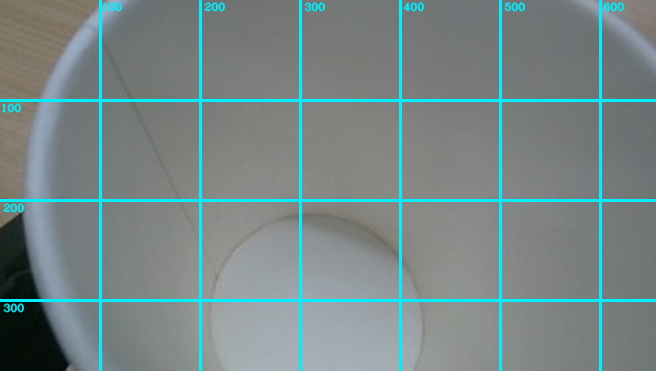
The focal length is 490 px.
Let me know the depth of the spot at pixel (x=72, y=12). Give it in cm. 19.3 centimeters
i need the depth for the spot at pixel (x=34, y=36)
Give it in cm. 18.4 centimeters
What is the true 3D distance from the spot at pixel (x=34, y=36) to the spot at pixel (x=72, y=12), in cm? 1.9 centimeters
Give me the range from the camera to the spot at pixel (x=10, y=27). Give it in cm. 18.5 centimeters
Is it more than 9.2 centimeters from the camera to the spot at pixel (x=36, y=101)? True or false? true
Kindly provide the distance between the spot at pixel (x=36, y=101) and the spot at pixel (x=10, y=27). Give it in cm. 4.4 centimeters
